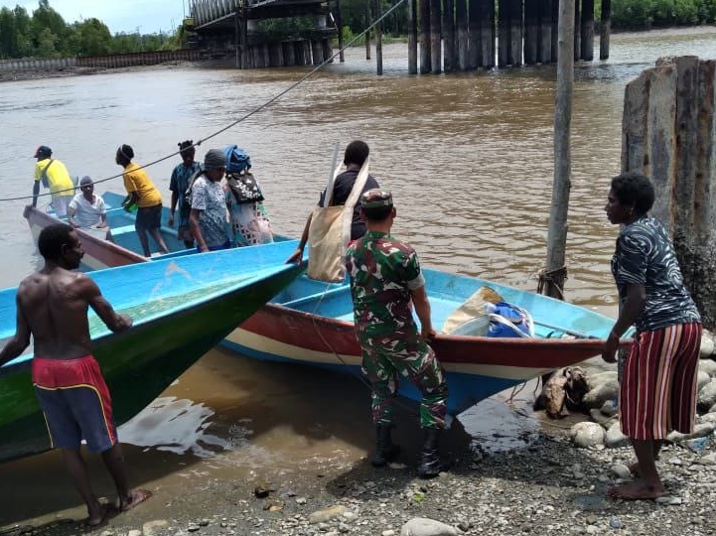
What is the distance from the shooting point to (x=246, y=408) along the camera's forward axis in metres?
6.69

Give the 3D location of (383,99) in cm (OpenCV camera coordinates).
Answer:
(89, -586, 2888)

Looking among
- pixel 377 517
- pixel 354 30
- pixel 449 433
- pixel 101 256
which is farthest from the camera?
pixel 354 30

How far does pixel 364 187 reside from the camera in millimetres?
5658

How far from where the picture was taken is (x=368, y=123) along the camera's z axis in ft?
77.0

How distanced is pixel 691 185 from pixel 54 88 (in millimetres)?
56328

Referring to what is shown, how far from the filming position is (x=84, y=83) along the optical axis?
194ft

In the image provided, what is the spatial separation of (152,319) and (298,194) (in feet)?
32.1

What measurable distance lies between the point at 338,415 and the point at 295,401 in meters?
0.48

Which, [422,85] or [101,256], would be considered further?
[422,85]

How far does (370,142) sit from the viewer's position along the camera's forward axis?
2030 cm

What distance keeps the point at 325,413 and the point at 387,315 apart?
1998mm

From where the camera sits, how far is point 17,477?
5597 mm

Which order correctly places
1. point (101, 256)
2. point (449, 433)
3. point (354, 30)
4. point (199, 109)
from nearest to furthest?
point (449, 433) < point (101, 256) < point (199, 109) < point (354, 30)

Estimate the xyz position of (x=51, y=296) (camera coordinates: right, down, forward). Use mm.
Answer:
(-1631, 151, 4344)

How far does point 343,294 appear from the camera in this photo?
280 inches

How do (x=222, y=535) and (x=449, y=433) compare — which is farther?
(x=449, y=433)

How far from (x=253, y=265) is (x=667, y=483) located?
4.21 metres

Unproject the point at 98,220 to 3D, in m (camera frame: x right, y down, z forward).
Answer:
(-3.09, -0.56, 9.76)

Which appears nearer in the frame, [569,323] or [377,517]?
[377,517]

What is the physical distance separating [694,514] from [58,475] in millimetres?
4011

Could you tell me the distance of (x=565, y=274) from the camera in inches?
275

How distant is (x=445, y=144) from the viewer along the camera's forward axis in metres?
18.9
